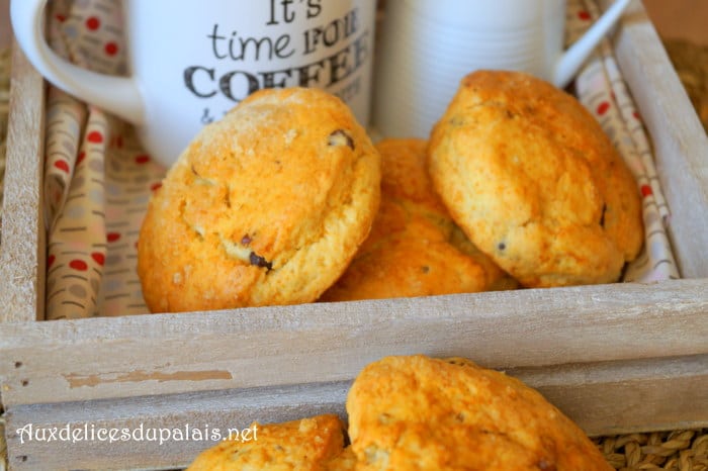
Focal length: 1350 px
[INFO] the spot at column 430, row 278 distance from the golden brown scone at column 261, row 205: 5.4 cm
[INFO] depth to the spot at column 329, row 319: 35.2 cm
[INFO] the golden brown scone at column 261, row 205 range from camera: 37.1 cm
[INFO] estimated 3D distance, the spot at column 329, row 319 to the spot at column 326, row 368: 1.7 cm
[INFO] the spot at column 326, row 368 depth from viewpoint: 36.2 cm
